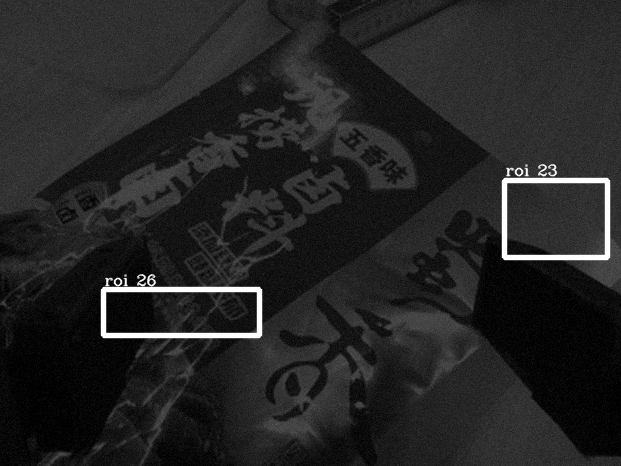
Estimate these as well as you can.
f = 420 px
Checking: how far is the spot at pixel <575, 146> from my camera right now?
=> 7.4 inches
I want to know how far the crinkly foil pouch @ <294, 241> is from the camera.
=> 5.7 inches
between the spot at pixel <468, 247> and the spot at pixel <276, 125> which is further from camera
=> the spot at pixel <276, 125>
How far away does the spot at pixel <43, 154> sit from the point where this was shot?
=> 6.8 inches
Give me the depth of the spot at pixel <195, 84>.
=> 7.8 inches
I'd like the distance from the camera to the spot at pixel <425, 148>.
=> 6.7 inches
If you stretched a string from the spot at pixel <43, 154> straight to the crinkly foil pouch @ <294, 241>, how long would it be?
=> 4.6 inches
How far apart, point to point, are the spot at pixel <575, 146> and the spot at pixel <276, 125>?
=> 5.1 inches
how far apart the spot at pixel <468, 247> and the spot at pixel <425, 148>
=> 1.7 inches
